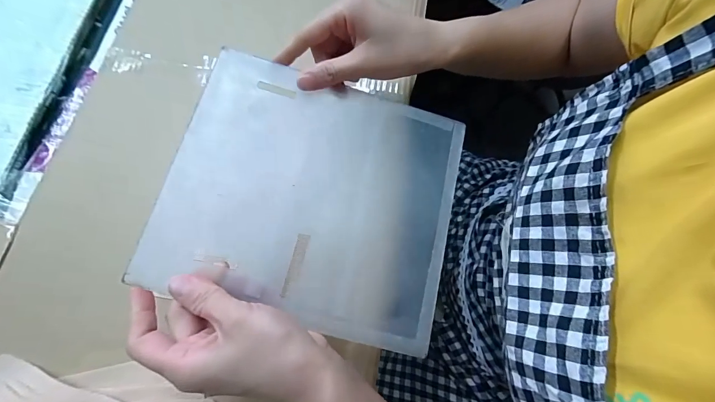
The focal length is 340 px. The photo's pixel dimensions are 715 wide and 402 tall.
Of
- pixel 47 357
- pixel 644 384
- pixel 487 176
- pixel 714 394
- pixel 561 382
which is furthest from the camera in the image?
pixel 487 176

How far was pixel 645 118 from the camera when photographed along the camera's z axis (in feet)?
0.632

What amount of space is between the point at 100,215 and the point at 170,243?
143 mm

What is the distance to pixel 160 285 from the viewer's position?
22.3cm

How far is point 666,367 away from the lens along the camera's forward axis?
0.517ft

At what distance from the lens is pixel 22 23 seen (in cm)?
39.6

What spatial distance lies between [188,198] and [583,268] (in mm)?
266

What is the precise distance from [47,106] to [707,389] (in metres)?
0.571

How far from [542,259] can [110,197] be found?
0.382 meters

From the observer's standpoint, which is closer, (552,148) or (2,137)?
(552,148)

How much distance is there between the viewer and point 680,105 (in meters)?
0.179

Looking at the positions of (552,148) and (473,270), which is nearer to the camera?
(552,148)

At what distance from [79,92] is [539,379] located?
514 millimetres

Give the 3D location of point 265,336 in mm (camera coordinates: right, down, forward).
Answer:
(-54, 79, 194)

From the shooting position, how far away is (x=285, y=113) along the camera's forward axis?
272mm

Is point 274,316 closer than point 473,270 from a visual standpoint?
Yes

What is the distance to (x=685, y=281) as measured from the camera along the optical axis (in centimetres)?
16.1

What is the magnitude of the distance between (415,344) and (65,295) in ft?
1.011

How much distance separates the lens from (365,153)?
0.921 ft

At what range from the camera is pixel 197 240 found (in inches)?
9.31

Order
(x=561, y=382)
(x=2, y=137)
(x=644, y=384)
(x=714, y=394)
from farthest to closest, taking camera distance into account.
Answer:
(x=2, y=137), (x=561, y=382), (x=644, y=384), (x=714, y=394)

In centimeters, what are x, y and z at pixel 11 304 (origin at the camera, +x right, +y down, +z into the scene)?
(-30.8, 9.2, 29.4)

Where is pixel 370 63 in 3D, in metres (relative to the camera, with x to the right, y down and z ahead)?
(0.010, -0.107, 0.261)
